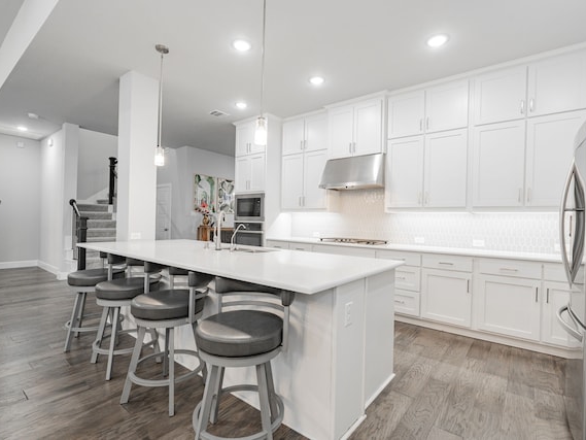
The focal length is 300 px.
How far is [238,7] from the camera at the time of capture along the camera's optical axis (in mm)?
2424

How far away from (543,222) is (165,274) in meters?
3.82

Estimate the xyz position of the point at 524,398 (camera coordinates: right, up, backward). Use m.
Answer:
(1.59, -1.22, -2.04)

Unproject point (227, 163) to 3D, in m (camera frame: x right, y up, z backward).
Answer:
(-1.74, 1.50, -8.09)

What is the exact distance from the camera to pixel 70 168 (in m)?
5.82

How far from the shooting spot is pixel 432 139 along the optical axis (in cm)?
357

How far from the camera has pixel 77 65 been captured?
11.4 feet

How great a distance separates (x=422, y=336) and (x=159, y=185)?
6.90 metres

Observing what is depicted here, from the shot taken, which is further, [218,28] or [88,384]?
[218,28]

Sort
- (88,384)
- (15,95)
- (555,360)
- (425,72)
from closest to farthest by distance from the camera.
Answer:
1. (88,384)
2. (555,360)
3. (425,72)
4. (15,95)

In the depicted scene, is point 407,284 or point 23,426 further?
point 407,284

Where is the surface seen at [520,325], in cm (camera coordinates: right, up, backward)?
(213, -99, -280)

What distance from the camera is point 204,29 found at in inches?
107

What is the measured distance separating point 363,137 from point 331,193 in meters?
0.94

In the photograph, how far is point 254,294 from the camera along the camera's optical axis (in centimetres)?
176

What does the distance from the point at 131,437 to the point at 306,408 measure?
956mm

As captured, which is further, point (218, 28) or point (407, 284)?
point (407, 284)

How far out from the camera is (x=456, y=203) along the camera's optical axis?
3391 millimetres

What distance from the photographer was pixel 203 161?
24.5 ft

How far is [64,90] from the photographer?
13.7 ft

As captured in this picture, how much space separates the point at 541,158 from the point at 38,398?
14.8ft

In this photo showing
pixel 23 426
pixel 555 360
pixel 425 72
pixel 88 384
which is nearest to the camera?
pixel 23 426

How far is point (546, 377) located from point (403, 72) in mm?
3151
